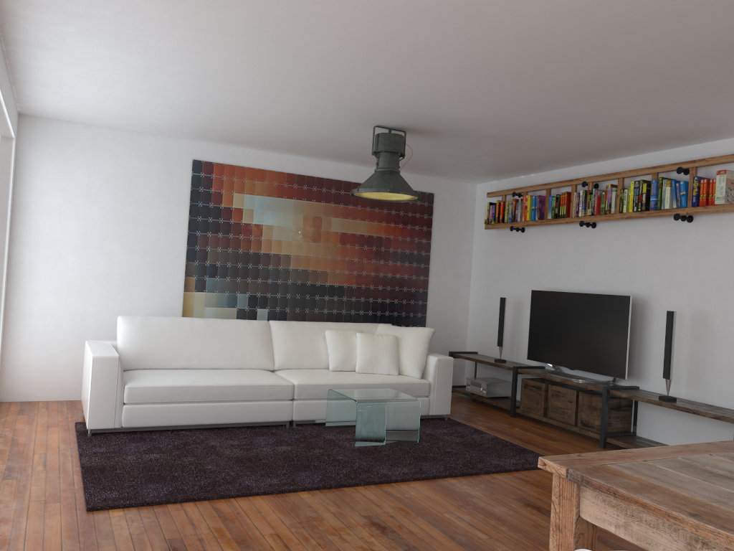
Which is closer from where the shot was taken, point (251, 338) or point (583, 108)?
point (583, 108)

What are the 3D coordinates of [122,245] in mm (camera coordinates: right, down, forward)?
(-2281, -284, 5925)

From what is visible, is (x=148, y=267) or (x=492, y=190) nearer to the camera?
(x=148, y=267)

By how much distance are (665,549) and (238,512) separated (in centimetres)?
228

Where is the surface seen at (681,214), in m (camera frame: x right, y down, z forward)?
(2.46, -0.48, 4.97)

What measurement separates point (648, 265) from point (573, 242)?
3.01ft

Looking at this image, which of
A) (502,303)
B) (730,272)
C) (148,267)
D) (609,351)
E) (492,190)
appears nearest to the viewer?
(730,272)

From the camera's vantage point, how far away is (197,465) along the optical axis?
400 cm

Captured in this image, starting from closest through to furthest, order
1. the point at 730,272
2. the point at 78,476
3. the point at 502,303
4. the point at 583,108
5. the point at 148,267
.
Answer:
the point at 78,476
the point at 583,108
the point at 730,272
the point at 148,267
the point at 502,303

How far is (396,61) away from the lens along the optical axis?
3.61 metres

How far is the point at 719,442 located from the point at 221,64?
3275 mm

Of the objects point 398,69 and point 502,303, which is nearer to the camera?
point 398,69

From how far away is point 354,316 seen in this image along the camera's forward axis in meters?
6.98

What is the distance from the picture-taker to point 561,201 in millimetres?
6147

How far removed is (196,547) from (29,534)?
0.77 metres

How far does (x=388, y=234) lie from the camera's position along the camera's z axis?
715cm

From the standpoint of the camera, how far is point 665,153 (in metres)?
5.32

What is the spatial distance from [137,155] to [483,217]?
3889 mm

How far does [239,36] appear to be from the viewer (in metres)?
3.39

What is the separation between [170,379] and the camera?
4825 mm

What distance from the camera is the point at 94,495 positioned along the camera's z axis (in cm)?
338

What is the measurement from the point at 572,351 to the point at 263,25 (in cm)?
409

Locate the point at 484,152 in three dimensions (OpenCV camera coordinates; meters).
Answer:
(1.08, -1.13, 5.87)
